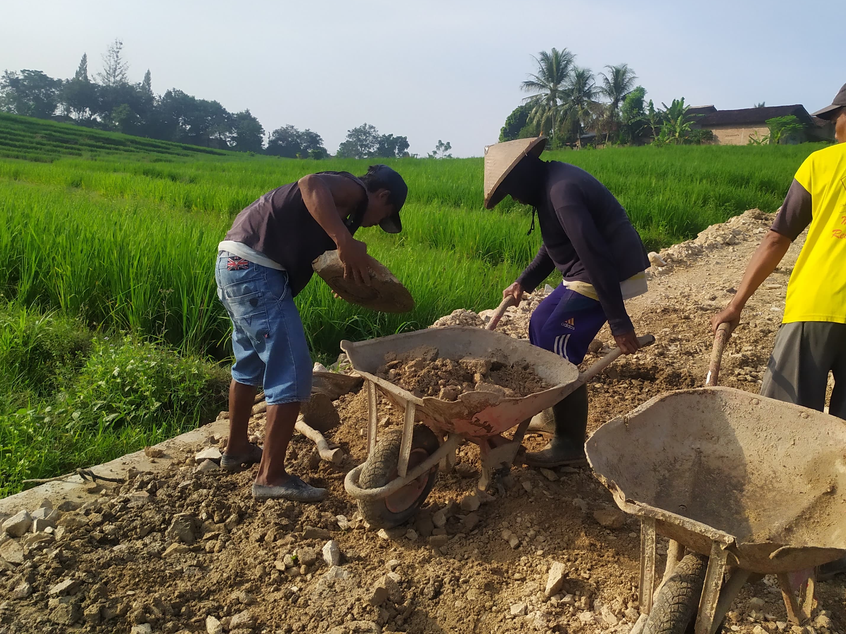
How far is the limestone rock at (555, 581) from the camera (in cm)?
212.7
